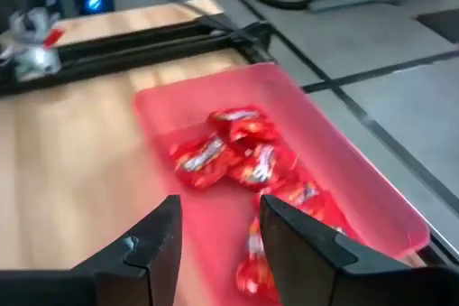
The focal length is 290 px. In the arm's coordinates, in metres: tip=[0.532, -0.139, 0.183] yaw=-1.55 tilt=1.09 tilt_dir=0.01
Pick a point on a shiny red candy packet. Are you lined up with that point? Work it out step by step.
Shiny red candy packet: pixel (203, 157)
Going straight down, the gripper lands: below the image
Error right in the image ~ -0.005 m
Error up in the image ~ 0.166 m
Image right, in the arm's axes = (cos(yaw), sin(yaw)) = (cos(-1.55), sin(-1.55)) = (0.021, -1.000)
Image up, in the arm's axes = (-sin(yaw), cos(yaw)) = (1.000, 0.021)
Move = error right * image right + error up * image up = -0.005 * (0.021, -1.000) + 0.166 * (1.000, 0.021) = (0.166, 0.008) m
Target = tip + move = (0.532, -0.139) + (0.166, 0.008) = (0.698, -0.131) m
Length of the move = sqrt(0.166**2 + 0.008**2) = 0.166 m
Lined up (within 0.02 m)? 0.166 >= 0.02, so no
